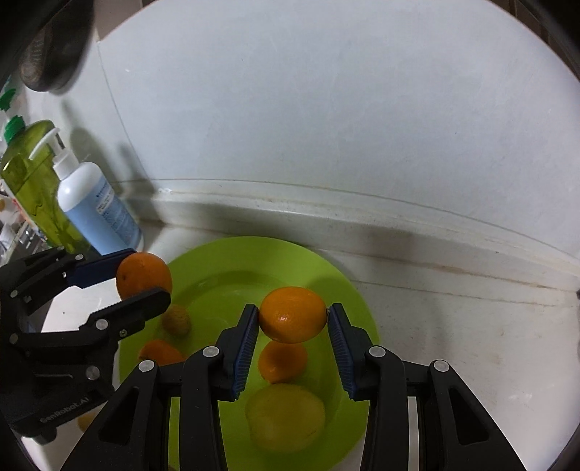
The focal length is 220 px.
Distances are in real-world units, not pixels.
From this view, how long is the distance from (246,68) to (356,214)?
5.66 inches

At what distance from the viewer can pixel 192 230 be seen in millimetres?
247

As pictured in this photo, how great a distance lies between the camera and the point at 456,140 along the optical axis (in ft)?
0.36

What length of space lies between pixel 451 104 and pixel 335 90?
7.7cm

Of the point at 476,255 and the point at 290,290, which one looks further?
the point at 476,255

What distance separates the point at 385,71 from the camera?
3.65 inches

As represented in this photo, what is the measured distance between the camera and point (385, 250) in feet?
0.66

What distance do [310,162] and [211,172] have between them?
0.10 meters

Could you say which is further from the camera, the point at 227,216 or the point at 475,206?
the point at 227,216

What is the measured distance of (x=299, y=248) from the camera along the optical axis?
0.647 feet

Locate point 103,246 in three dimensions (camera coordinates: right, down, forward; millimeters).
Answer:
(-206, -3, 179)

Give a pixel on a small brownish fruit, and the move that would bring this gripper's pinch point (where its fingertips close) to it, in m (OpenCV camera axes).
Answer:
(176, 321), offset (-0.096, 0.023, 0.029)

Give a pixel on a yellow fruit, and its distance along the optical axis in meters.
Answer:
(286, 416), 0.096 meters

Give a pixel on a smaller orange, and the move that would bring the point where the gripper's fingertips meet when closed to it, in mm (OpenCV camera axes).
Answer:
(292, 313), offset (-1, -4, -20)

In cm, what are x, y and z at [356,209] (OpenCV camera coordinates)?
(5.4, -3.4, 18.5)

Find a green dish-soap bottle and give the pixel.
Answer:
(32, 181)

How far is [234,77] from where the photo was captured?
0.12 m

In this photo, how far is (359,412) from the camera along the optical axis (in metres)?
0.12

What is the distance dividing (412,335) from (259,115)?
0.702ft

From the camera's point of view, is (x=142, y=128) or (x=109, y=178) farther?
(x=109, y=178)

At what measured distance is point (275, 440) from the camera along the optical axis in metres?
0.09
